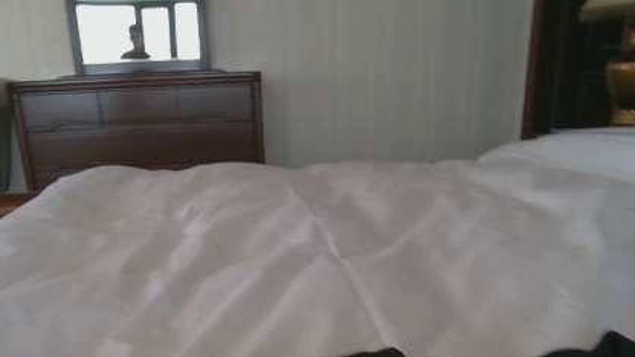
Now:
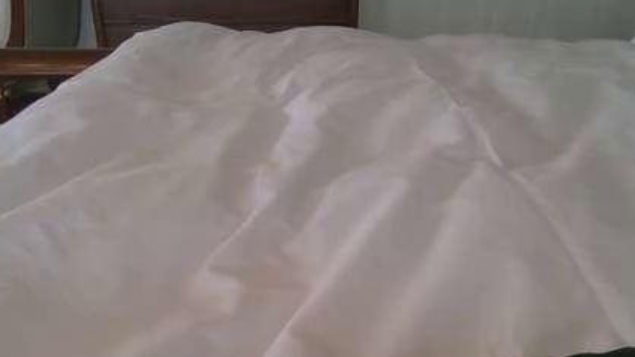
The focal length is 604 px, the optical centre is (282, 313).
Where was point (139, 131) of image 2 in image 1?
[60, 253]
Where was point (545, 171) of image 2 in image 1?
[368, 258]
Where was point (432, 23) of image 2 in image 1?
[332, 153]
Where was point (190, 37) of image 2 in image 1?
[107, 178]
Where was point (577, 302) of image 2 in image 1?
[362, 335]
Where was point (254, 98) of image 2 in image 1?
[157, 223]
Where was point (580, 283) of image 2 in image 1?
[368, 324]
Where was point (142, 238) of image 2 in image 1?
[60, 324]
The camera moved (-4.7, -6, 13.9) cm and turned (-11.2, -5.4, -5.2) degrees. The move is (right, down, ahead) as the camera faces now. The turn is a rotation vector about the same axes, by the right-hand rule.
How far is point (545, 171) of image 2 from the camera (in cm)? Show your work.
Match in image 1: (368, 258)
Lens distortion: small
With the camera's turn undone = (368, 258) rotated by (11.2, 5.4, 5.2) degrees = (442, 144)
Disparity in x = 442 - 545 = -103 px
Pixels from centre = 442 - 282 = 160 px
Depth = (focal length * move right - pixels from centre * move ahead) / disparity = (604 * (-4.7) - 160 * 13.9) / (-103) = (-2838.8 - 2224) / (-103) = -5062.8 / (-103) = 49.2 cm
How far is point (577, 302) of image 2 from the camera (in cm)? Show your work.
Match in image 1: (362, 335)
Lens distortion: small
With the camera's turn undone = (362, 335) rotated by (11.2, 5.4, 5.2) degrees = (425, 226)
Disparity in x = 425 - 577 = -152 px
Pixels from centre = 425 - 282 = 143 px
Depth = (focal length * move right - pixels from centre * move ahead) / disparity = (604 * (-4.7) - 143 * 13.9) / (-152) = (-2838.8 - 1987.7) / (-152) = -4826.5 / (-152) = 31.8 cm
